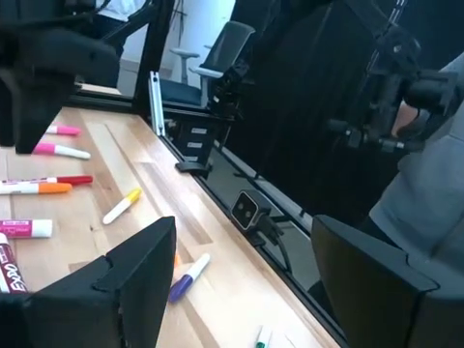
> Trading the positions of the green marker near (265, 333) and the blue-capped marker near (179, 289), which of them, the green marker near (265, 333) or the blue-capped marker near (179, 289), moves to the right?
The blue-capped marker.
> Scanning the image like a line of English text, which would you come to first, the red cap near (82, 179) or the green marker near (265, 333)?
The red cap.
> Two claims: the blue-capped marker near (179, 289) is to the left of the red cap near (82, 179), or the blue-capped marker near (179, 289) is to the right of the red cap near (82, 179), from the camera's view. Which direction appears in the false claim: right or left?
Left.
